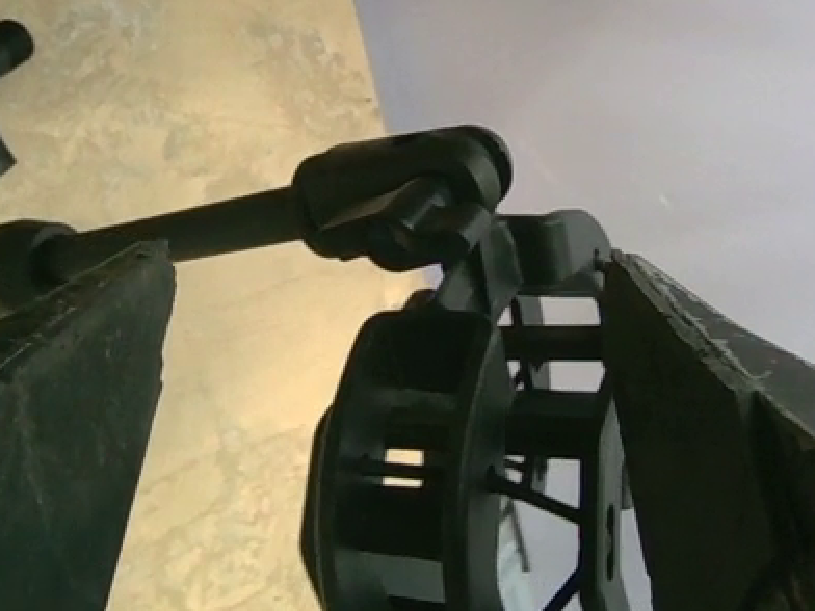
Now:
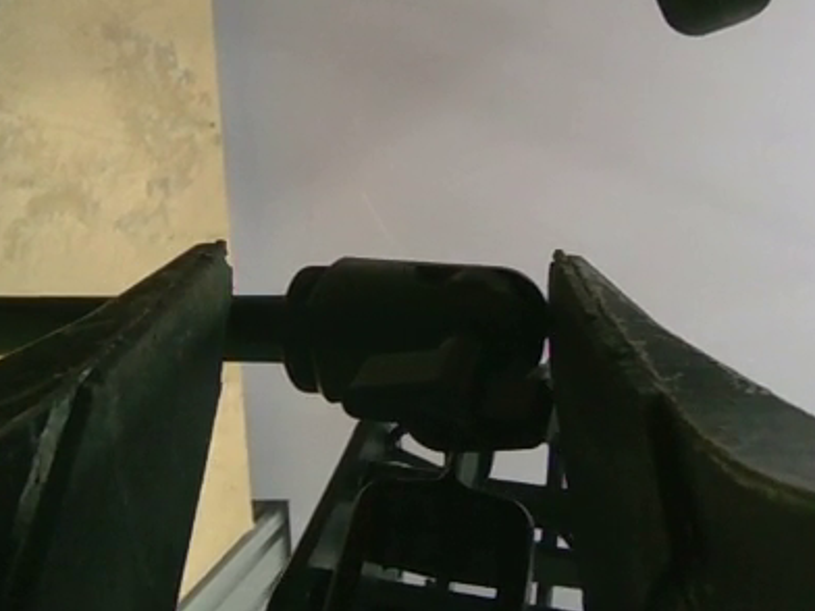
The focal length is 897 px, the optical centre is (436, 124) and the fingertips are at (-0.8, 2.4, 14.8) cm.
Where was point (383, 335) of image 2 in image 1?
[355, 191]
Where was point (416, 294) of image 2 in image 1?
[383, 156]
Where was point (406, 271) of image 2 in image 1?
[383, 143]
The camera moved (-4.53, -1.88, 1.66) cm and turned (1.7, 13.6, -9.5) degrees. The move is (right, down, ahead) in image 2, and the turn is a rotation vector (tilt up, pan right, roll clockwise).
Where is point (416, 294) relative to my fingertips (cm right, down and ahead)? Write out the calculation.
In image 1: (383, 156)
Lens distortion: small
With the camera's turn undone = (383, 156) rotated by (-1.7, -13.6, 9.5) degrees = (156, 157)
Disparity in x = 156 - 416 = -260 px
Pixels from centre = 156 - 436 = -280 px
Depth = (focal length · move right - pixels from centre · move ahead) / disparity = (897 · (-4.53) - (-280) · 1.66) / (-260) = (-4063.41 - (-464.8)) / (-260) = -3598.61 / (-260) = 13.8 cm
Right of the camera = (x - centre x) · depth / focal length = (416 - 436) · 13.8 / 897 = -0.3 cm
Down from the camera = (y - centre y) · depth / focal length = (294 - 124) · 13.8 / 897 = 2.6 cm
Offset = (right, down, depth) - fingertips = (-0.3, 2.6, 13.8) - (-0.8, 2.4, 14.8) = (0.5, 0.2, -1.0) cm
Would the fingertips close on that exact spot? yes
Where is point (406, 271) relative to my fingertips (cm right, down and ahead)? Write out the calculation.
In image 1: (383, 143)
Lens distortion: small
With the camera's turn undone = (383, 143) rotated by (-1.7, -13.6, 9.5) degrees = (158, 143)
Disparity in x = 158 - 406 = -248 px
Pixels from centre = 158 - 436 = -278 px
Depth = (focal length · move right - pixels from centre · move ahead) / disparity = (897 · (-4.53) - (-278) · 1.66) / (-248) = (-4063.41 - (-461.48)) / (-248) = -3601.93 / (-248) = 14.5 cm
Right of the camera = (x - centre x) · depth / focal length = (406 - 436) · 14.5 / 897 = -0.5 cm
Down from the camera = (y - centre y) · depth / focal length = (271 - 124) · 14.5 / 897 = 2.4 cm
Offset = (right, down, depth) - fingertips = (-0.5, 2.4, 14.5) - (-0.8, 2.4, 14.8) = (0.3, 0.0, -0.3) cm
Would the fingertips close on that exact spot? yes
